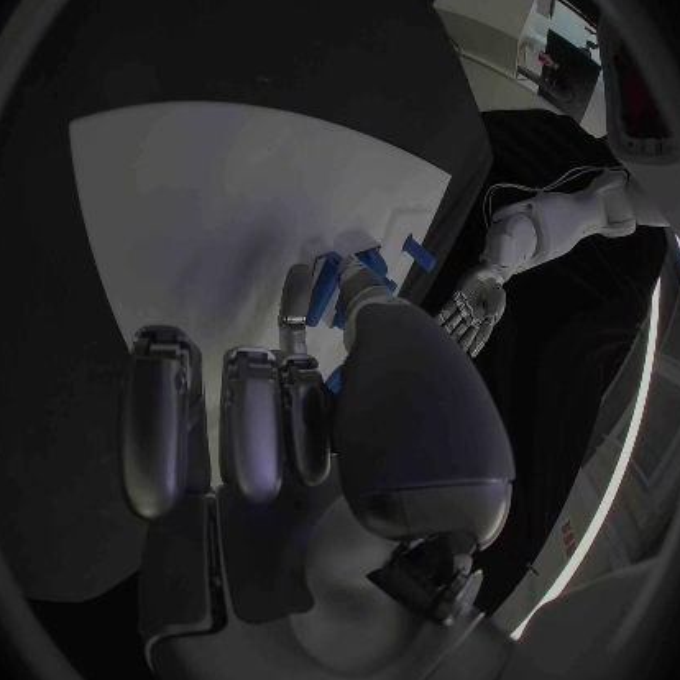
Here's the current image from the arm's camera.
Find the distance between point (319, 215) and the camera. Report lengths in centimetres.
about 13.8 cm
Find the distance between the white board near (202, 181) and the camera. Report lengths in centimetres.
about 7.2 cm
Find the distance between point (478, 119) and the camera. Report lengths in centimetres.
about 25.0 cm
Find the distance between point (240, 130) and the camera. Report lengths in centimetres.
about 7.1 cm
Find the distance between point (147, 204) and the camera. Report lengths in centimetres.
about 5.8 cm
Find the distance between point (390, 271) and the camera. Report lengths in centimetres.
about 28.0 cm
